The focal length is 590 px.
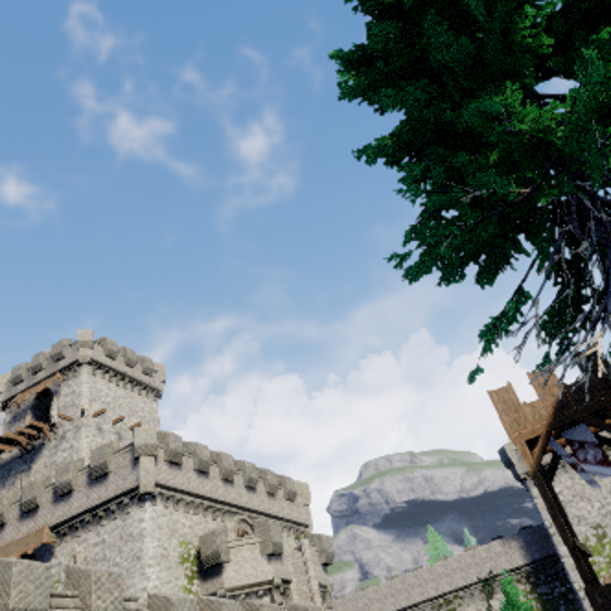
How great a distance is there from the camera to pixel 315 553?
43.9m

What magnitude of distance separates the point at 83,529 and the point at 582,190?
38501 millimetres

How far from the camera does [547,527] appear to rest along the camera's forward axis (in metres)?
55.1

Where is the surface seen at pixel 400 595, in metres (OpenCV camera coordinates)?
(9.19, 27.55, 61.45)

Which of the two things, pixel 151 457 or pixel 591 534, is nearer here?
pixel 151 457

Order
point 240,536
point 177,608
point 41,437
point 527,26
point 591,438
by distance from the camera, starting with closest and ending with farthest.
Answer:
1. point 527,26
2. point 177,608
3. point 591,438
4. point 240,536
5. point 41,437

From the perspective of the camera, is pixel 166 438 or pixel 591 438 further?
pixel 166 438

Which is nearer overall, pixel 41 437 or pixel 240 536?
pixel 240 536

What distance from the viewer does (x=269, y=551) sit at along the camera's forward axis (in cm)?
3831

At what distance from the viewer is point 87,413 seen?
5100cm

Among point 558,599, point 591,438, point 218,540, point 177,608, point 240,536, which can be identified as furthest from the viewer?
point 558,599

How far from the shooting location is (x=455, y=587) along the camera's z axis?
59.3 metres

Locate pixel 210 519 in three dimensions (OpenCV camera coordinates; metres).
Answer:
(-6.34, 13.89, 41.37)

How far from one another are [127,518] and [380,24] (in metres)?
35.7

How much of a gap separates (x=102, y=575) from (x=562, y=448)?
18416 mm

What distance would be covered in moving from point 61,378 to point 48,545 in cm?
1722

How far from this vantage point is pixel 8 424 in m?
54.9

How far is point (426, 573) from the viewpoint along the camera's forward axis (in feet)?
200

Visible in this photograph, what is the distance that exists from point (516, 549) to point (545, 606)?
475 centimetres

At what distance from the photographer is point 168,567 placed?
35910 millimetres

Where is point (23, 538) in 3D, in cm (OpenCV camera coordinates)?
(-1815, 1453, 3986)

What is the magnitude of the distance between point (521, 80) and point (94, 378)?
170ft

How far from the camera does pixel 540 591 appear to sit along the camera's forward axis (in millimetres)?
56269
